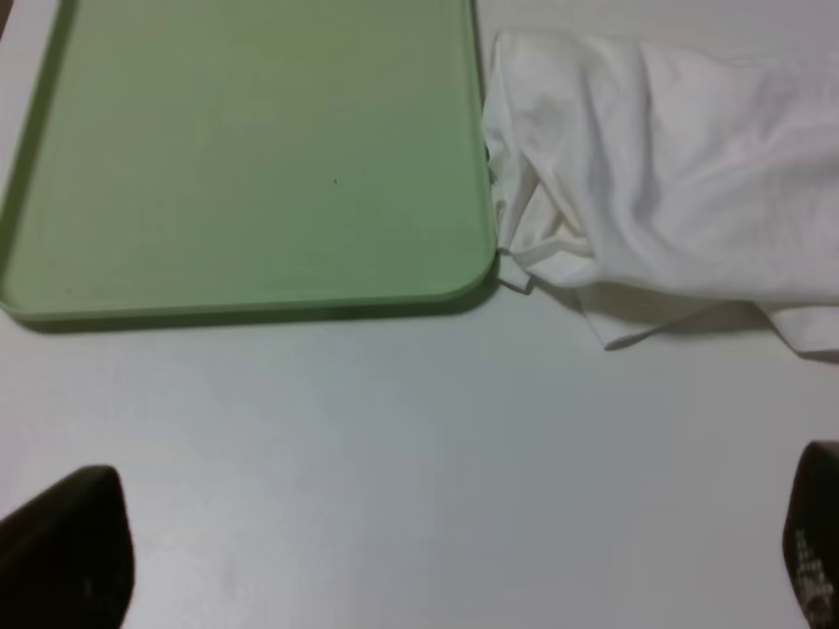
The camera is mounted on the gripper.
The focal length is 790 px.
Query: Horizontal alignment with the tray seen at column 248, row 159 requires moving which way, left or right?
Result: left
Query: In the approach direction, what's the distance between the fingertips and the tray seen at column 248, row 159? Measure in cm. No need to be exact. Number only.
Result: 31
